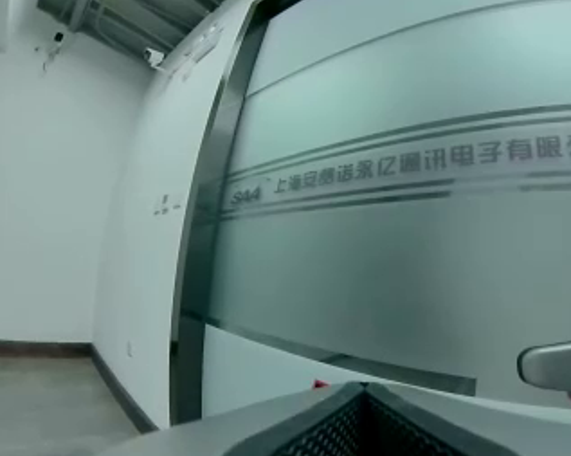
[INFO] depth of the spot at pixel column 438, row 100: 24in
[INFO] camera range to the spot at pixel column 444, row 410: 3in
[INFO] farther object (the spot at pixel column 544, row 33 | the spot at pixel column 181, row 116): the spot at pixel column 181, row 116
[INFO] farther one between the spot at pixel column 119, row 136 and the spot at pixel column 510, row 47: the spot at pixel column 119, row 136
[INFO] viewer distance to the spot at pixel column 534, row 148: 16in
